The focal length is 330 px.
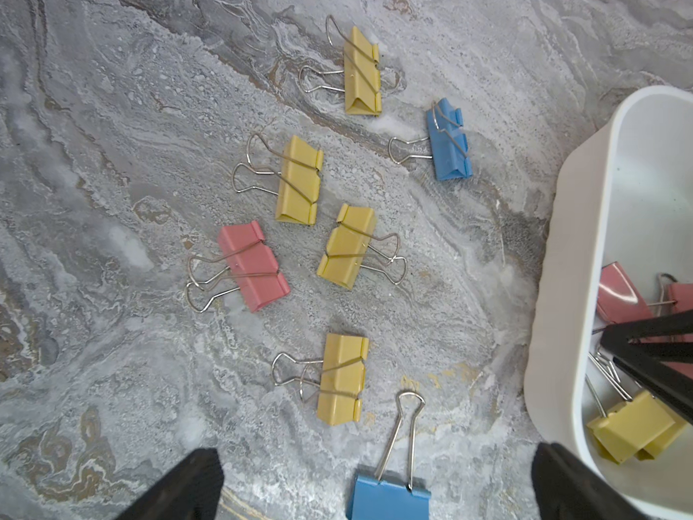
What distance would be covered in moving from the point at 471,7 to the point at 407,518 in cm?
35.6

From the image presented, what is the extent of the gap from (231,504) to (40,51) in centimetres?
29.1

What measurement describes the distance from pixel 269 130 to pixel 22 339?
18.6 centimetres

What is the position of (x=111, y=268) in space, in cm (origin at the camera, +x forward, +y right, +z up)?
(21.8, -14.3, -0.6)

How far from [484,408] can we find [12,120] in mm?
350

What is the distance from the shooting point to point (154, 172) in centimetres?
22.8

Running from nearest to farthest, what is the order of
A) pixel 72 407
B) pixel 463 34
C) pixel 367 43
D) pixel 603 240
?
pixel 603 240
pixel 72 407
pixel 367 43
pixel 463 34

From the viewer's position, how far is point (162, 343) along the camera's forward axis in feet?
0.701

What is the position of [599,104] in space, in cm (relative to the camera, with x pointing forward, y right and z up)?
(26.7, 21.6, 12.3)

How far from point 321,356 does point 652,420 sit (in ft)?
0.758

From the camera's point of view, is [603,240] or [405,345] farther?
[405,345]

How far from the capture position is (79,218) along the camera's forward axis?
22.0 centimetres

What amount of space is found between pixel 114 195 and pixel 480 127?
0.259 meters

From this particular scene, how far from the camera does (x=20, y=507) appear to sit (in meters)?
0.195

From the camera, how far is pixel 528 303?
23.9 centimetres

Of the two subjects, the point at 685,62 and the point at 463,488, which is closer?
the point at 463,488

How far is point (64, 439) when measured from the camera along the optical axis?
0.202 m

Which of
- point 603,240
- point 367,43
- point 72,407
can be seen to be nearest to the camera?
point 603,240

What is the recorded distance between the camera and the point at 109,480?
200mm

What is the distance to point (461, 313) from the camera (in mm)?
233

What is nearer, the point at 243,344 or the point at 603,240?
the point at 603,240

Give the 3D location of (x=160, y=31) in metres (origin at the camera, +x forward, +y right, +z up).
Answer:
(0.242, -0.124, 0.144)

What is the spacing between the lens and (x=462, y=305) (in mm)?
234
